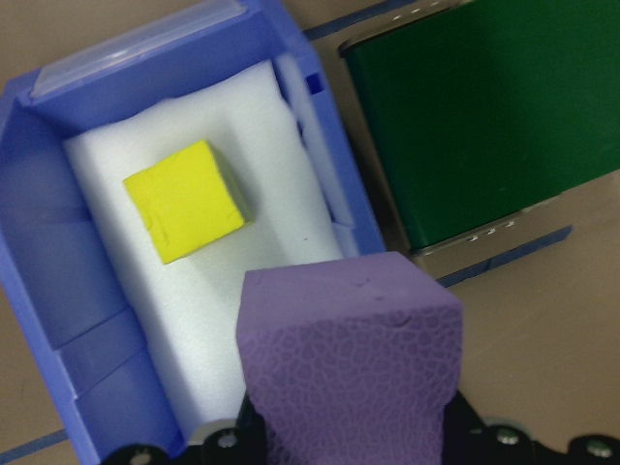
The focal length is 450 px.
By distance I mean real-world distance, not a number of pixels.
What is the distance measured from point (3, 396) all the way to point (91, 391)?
186mm

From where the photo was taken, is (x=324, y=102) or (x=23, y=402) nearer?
(x=324, y=102)

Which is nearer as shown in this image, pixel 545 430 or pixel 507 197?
pixel 507 197

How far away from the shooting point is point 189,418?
35.2cm

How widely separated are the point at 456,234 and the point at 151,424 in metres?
0.254

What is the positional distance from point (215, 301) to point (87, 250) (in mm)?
99

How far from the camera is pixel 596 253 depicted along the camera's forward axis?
395 mm

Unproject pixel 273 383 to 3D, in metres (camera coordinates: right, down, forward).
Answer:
(-0.010, 0.039, 0.116)

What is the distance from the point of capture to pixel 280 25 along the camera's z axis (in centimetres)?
27.1

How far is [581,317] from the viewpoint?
0.398 meters

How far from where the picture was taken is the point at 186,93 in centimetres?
34.7

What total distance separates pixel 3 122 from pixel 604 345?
502mm

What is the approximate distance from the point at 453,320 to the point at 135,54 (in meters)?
0.285

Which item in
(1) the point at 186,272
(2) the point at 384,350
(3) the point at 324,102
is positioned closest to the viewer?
(2) the point at 384,350

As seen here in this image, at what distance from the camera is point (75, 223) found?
31.8 centimetres

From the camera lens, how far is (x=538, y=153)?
1.035 feet

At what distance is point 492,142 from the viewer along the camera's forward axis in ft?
1.031

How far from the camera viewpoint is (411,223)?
320 millimetres

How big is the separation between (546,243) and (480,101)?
15.7 cm

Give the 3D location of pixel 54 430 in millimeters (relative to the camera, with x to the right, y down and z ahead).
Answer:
(-226, 172, 389)

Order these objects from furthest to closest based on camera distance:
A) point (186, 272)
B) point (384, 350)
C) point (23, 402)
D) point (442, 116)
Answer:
point (23, 402), point (186, 272), point (442, 116), point (384, 350)

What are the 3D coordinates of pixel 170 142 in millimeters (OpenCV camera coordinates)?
(-109, -69, 341)
